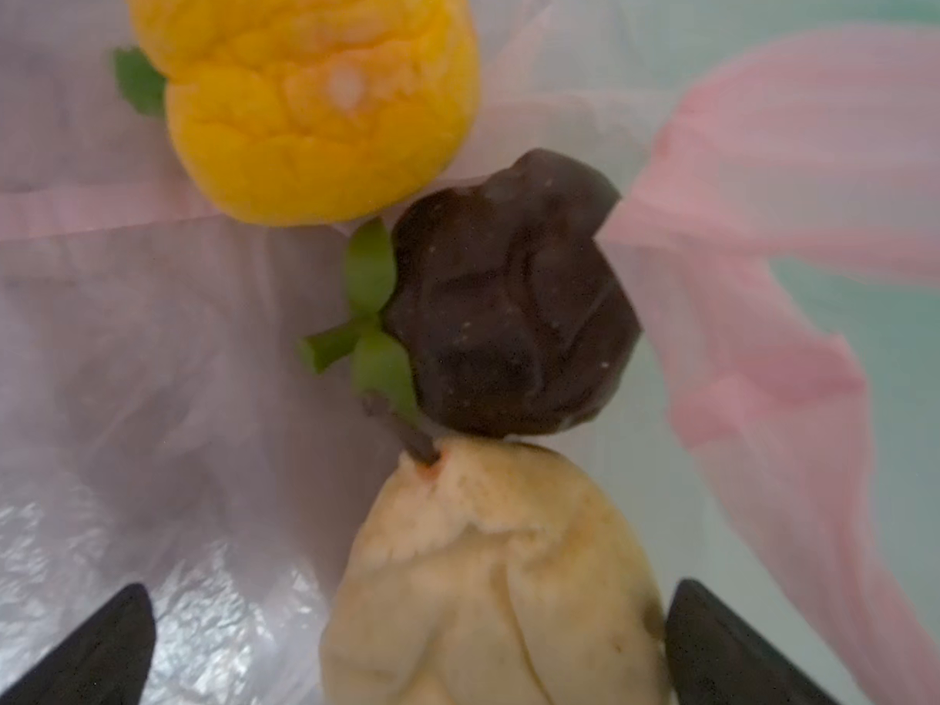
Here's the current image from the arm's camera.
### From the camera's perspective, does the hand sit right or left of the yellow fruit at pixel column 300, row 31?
Right.

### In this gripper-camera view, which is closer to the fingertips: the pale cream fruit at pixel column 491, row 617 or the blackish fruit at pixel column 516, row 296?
The pale cream fruit.

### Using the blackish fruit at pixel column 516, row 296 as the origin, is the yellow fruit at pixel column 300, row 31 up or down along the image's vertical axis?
Up.

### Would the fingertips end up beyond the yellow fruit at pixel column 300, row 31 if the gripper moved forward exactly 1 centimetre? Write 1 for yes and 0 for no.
0

